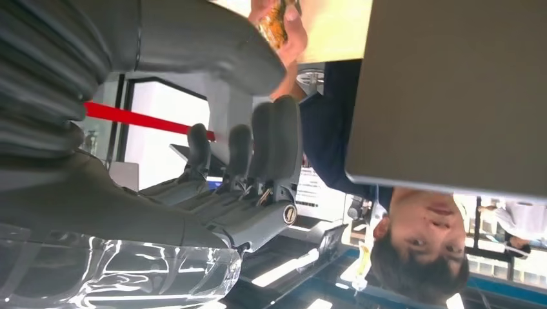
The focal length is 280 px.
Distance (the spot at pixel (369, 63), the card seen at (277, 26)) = 23.9 centimetres
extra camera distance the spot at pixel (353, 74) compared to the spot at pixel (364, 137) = 54.8 centimetres
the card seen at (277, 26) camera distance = 35.2 centimetres
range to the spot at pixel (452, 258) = 46.0 centimetres
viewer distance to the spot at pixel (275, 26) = 35.2 centimetres
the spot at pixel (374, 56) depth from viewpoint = 14.9 centimetres
